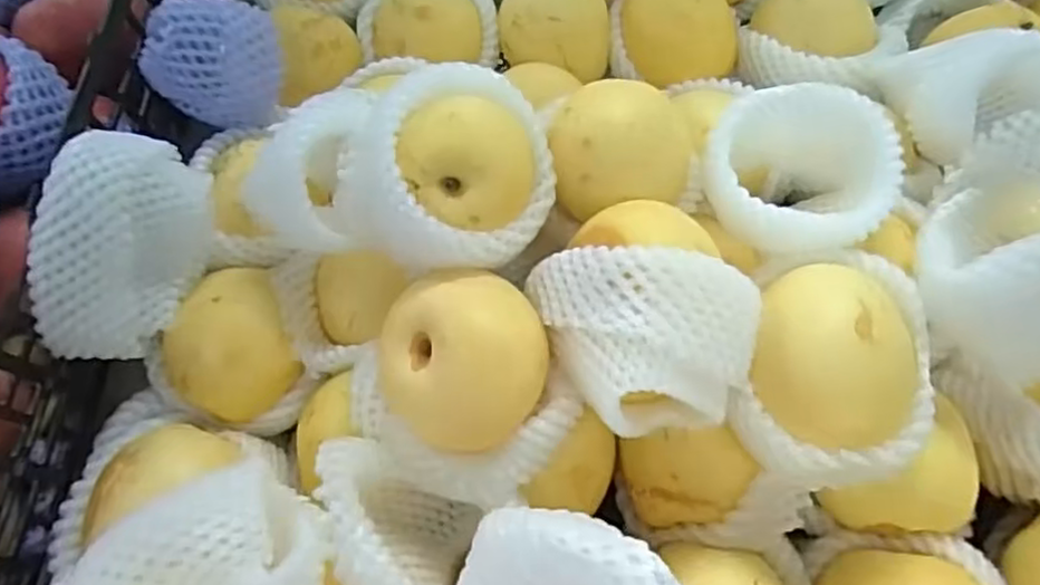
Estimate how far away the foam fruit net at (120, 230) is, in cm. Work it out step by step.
Edges: (117, 130), (117, 360)
True size ~ 12.0 cm
Apparent size = 360 - 130 = 230 px
Focal length ~ 760 px
Depth = focal length * true size / apparent size = 760 * 12.0 / 230 = 39.7 cm
